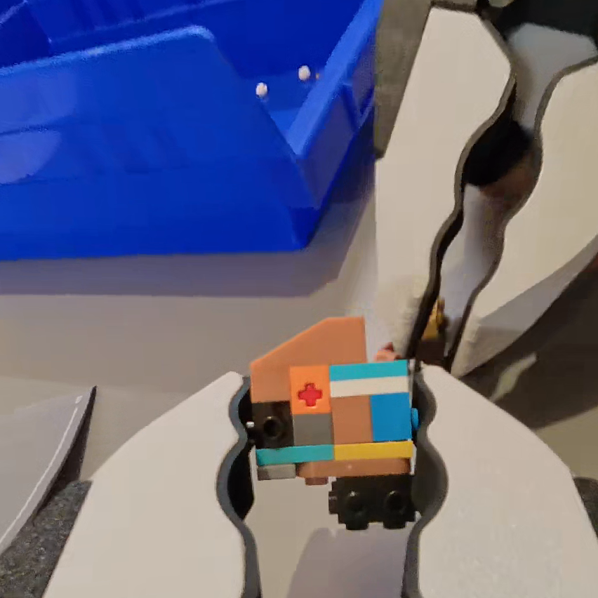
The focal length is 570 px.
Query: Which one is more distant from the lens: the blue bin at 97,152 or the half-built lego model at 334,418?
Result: the blue bin
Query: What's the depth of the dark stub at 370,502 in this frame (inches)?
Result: about 4.2 in
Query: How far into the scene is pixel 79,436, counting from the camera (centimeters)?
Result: about 24.1 cm
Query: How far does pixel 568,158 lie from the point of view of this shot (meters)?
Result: about 0.152 m
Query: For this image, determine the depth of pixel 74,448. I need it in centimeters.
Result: about 23.7 cm
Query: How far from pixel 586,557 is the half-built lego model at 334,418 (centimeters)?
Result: about 5.3 cm
